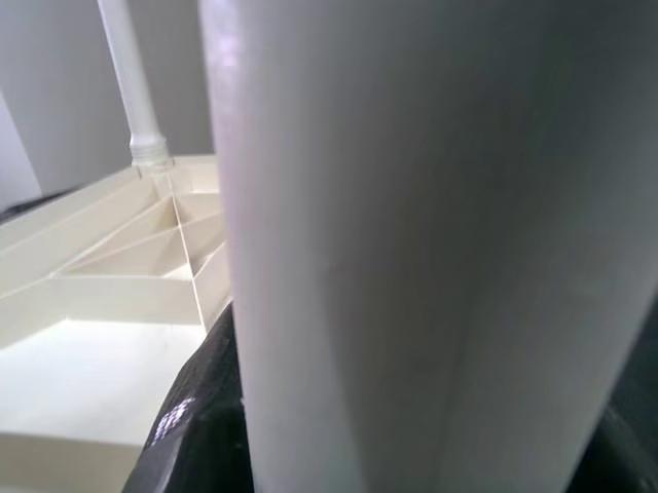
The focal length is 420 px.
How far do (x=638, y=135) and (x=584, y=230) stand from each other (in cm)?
1.1

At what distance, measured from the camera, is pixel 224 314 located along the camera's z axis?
74 millimetres

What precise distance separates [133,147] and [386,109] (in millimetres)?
509

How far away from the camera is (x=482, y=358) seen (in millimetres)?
53

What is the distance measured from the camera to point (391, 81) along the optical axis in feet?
0.141

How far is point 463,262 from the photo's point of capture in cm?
4.9

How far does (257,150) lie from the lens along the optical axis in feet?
0.169

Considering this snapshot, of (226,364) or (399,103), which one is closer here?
(399,103)

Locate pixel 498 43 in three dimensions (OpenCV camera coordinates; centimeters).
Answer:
(1.7, -2.0, 4.1)

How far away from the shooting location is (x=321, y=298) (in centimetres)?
5.3

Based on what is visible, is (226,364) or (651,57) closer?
(651,57)

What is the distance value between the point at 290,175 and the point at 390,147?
1.2 centimetres

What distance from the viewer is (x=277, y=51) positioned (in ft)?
0.149

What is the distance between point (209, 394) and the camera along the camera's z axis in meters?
0.061

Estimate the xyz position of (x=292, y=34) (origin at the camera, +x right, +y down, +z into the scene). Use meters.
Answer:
(-0.004, -0.022, 0.044)

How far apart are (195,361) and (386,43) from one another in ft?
0.176

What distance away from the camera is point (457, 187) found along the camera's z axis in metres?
0.046

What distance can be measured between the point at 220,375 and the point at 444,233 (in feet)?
0.131

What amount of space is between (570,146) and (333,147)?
2.5 centimetres

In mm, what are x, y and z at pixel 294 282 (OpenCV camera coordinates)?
(-4, 5, 54)

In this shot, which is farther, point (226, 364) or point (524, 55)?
point (226, 364)
